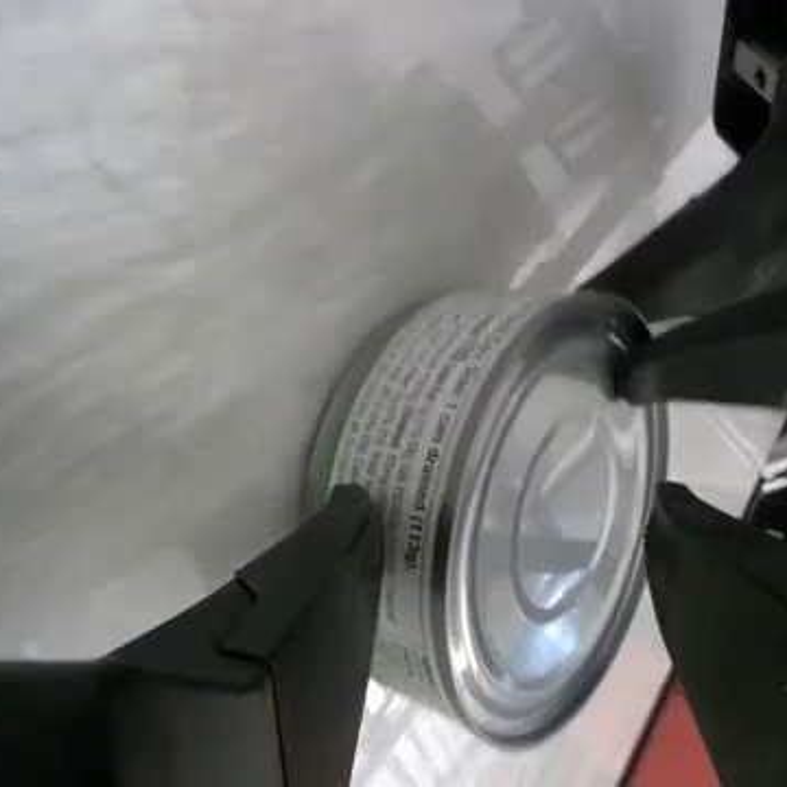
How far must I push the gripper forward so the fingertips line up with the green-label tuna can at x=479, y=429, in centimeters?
1.1 cm

